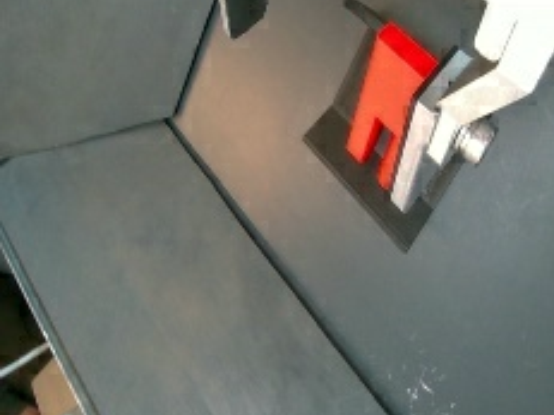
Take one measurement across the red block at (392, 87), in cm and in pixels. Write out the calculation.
True size ≈ 10.1 cm
Opposite edges: (364, 162), (411, 39)
Size in the image = √((411 − 364)² + (162 − 39)²) = 132 px
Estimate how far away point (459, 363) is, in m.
0.334
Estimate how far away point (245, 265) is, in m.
0.413
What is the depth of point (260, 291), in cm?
40.3
